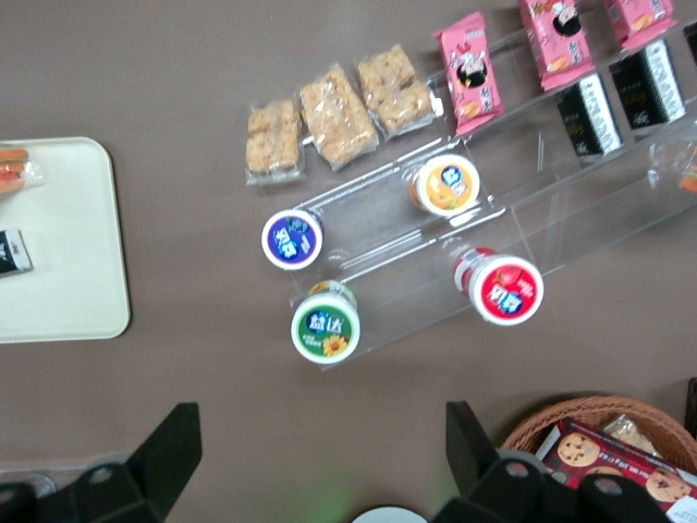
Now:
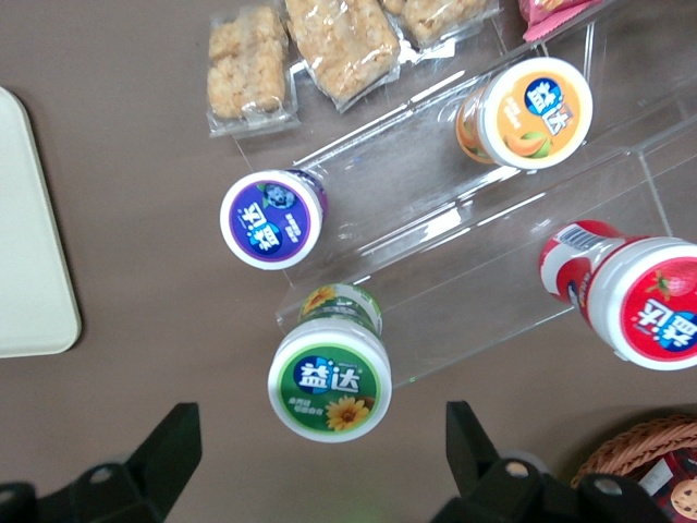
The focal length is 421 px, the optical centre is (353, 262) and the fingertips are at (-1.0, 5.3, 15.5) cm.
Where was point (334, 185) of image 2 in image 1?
[329, 221]
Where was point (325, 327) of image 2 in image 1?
[324, 296]
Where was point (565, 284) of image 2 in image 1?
[463, 283]
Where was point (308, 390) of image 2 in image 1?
[314, 331]
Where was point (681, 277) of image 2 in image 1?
[509, 274]
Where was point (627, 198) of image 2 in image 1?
[506, 236]
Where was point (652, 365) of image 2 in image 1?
[499, 322]
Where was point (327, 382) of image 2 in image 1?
[324, 326]
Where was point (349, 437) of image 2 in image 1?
[335, 360]
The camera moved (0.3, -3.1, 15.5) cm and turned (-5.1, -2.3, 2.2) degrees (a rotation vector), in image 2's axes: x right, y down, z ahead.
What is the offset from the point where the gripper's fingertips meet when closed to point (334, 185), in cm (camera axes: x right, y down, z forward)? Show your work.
Match in image 1: (329, 221)
Lens distortion: small
Corrected for the turn = (329, 221) rotated by (5.1, 2.3, -2.2) degrees = (343, 183)
Shift in x = 343 - 334 = 9 px, too small to triangulate
Estimated depth ≈ 39.1 cm
Right of the camera = (x - centre x) * depth / focal length = (334 - 353) * 39.1 / 421 = -1.8 cm
Down from the camera = (y - centre y) * depth / focal length = (185 - 262) * 39.1 / 421 = -7.2 cm
From the fingertips = (right, down, depth) - fingertips = (-1.8, -7.2, 39.1) - (-1.0, 5.3, 15.5) = (-0.8, -12.5, 23.6) cm
Would the fingertips close on that exact spot? no
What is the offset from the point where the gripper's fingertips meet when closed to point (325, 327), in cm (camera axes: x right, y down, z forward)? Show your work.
Match in image 1: (324, 296)
Lens distortion: small
Corrected for the turn = (324, 296) rotated by (5.1, 2.3, -2.2) degrees = (342, 259)
Shift in y = 259 - 327 = -68 px
Pixels from centre = 259 - 262 = -3 px
Depth = (focal length * move down - pixels from centre * move ahead) / shift = (421 * (-3.1) - (-3) * 15.5) / (-68) = (-1305.1 - (-46.5)) / (-68) = -1258.6 / (-68) = 18.5 cm
Right of the camera = (x - centre x) * depth / focal length = (325 - 353) * 18.5 / 421 = -1.2 cm
Down from the camera = (y - centre y) * depth / focal length = (327 - 262) * 18.5 / 421 = 2.9 cm
From the fingertips = (right, down, depth) - fingertips = (-1.2, 2.9, 18.5) - (-1.0, 5.3, 15.5) = (-0.2, -2.4, 3.0) cm
Would the fingertips close on that exact spot? no
